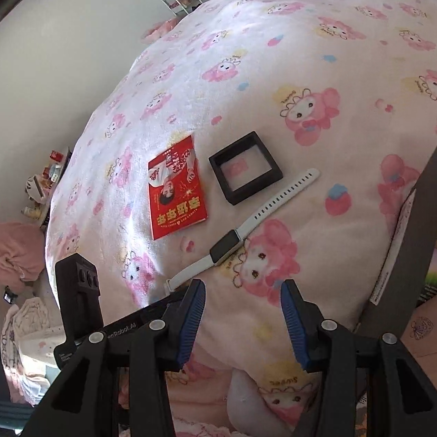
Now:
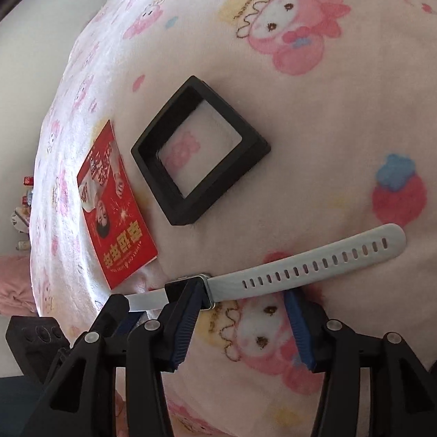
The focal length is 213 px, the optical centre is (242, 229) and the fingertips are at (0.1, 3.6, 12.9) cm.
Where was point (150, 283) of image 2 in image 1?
[191, 236]
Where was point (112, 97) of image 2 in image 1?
[192, 120]
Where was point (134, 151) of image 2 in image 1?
[211, 160]
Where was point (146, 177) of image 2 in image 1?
[217, 175]
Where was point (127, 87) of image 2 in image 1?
[206, 119]
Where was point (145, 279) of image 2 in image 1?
[189, 234]
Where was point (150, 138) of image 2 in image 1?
[221, 156]
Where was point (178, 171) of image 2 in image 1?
[232, 177]
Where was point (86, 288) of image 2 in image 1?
[122, 242]
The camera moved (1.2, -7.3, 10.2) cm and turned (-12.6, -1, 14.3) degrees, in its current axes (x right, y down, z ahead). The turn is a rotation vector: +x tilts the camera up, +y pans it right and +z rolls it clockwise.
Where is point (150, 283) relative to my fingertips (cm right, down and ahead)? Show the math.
Match in image 1: (191, 236)
Lens distortion: noticeable, but triangulation still works here
Corrected for the turn = (191, 236) rotated by (12.6, 1, -14.3) degrees = (192, 201)
Disparity in y = 201 - 283 = -82 px
Pixels from centre = 201 - 229 = -28 px
Depth = (focal length * move down - pixels from centre * move ahead) / disparity = (213 * (-7.3) - (-28) * 10.2) / (-82) = (-1554.9 - (-285.6)) / (-82) = -1269.3 / (-82) = 15.5 cm
Right of the camera ≈ -7.3 cm
Down from the camera ≈ 4.3 cm
Offset = (right, down, depth) - fingertips = (-7.3, 4.3, 15.5) - (0.1, 3.6, 12.9) = (-7.4, 0.7, 2.6) cm
Between the fingers? no
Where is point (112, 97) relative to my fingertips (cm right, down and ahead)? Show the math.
Match in image 1: (192, 120)
Lens distortion: too large to triangulate
Estimated depth ≈ 15.7 cm
Right of the camera ≈ -13.4 cm
Down from the camera ≈ -13.6 cm
Offset = (right, down, depth) - fingertips = (-13.4, -13.6, 15.7) - (0.1, 3.6, 12.9) = (-13.5, -17.2, 2.8) cm
Between the fingers? no
